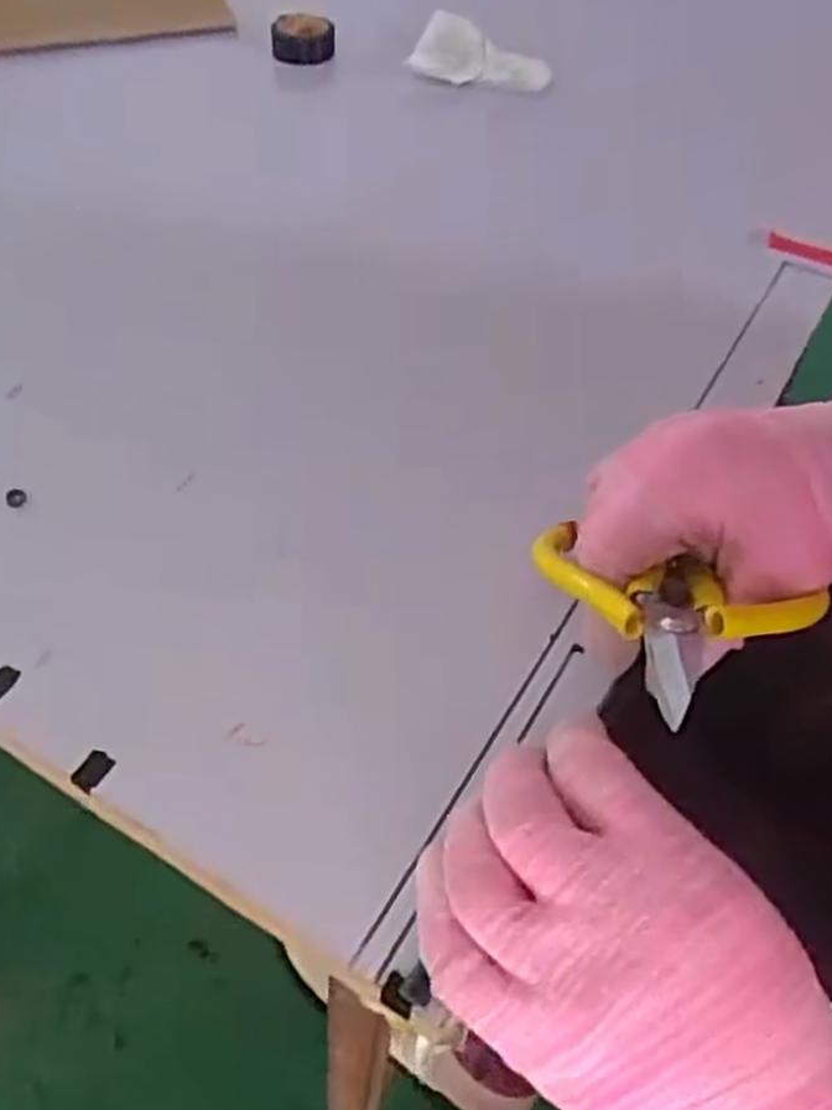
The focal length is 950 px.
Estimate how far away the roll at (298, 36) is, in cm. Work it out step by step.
Endpoints: (270, 39), (335, 39)
True size ≈ 4.7 cm
Size in the image = 335 - 270 = 65 px
Distance = focal length * true size / size in the image = 950 * 4.7 / 65 = 68.7 cm
